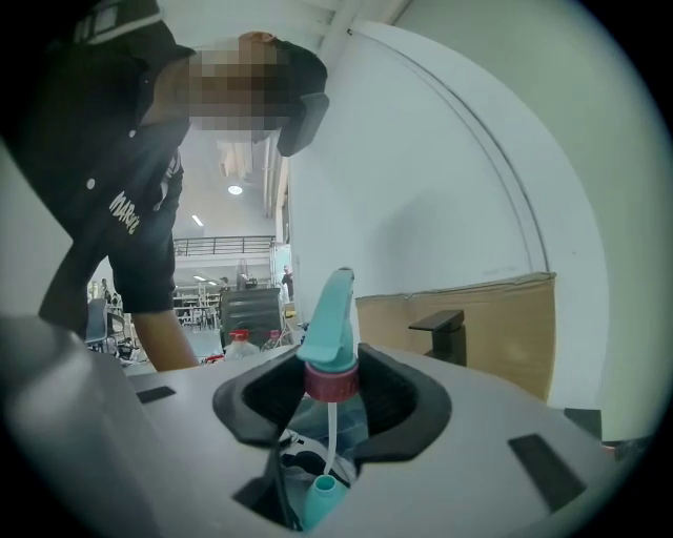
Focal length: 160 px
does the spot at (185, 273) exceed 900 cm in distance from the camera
No
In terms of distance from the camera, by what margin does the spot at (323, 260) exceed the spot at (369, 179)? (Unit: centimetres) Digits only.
51.7
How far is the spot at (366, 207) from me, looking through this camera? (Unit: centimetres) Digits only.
58.1
